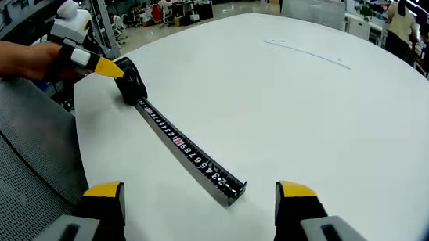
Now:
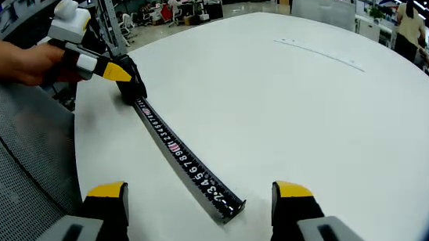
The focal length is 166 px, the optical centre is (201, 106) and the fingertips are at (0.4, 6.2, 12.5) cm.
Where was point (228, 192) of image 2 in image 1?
[230, 177]
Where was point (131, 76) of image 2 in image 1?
[132, 77]
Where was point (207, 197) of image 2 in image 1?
[212, 182]
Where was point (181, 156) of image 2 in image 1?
[185, 148]
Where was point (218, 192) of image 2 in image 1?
[221, 178]
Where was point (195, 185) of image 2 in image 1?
[200, 173]
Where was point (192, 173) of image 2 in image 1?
[197, 163]
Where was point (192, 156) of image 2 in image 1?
[196, 148]
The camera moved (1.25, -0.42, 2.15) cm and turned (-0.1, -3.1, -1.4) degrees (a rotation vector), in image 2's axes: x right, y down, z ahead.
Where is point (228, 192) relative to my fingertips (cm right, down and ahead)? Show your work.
Match in image 1: (230, 177)
Lens distortion: too large to triangulate
Estimated depth ~ 13.2 cm
Right of the camera ~ 2.4 cm
Down from the camera ~ 7.7 cm
From the fingertips = (right, down, depth) - fingertips = (2.4, 7.7, 13.2) - (0.4, 6.2, 12.5) = (2.0, 1.5, 0.7) cm
If I closed now, would that point be between the fingertips? maybe
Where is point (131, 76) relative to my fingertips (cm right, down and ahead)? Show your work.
Match in image 1: (132, 77)
Lens distortion: small
Corrected for the turn = (132, 77) rotated by (0.1, 3.1, 1.4) degrees = (143, 76)
Shift in x = 143 - 131 = 12 px
Pixels from centre = 143 - 201 = -58 px
Depth = (focal length * move right - pixels from centre * move ahead) / shift = (166 * 1.25 - (-58) * 2.15) / 12 = (207.5 - (-124.7)) / 12 = 332.2 / 12 = 27.7 cm
Right of the camera ~ -12.5 cm
Down from the camera ~ -5.5 cm
From the fingertips = (right, down, depth) - fingertips = (-12.5, -5.5, 27.7) - (0.4, 6.2, 12.5) = (-12.9, -11.7, 15.2) cm
If I closed now, would that point be between the fingertips? no
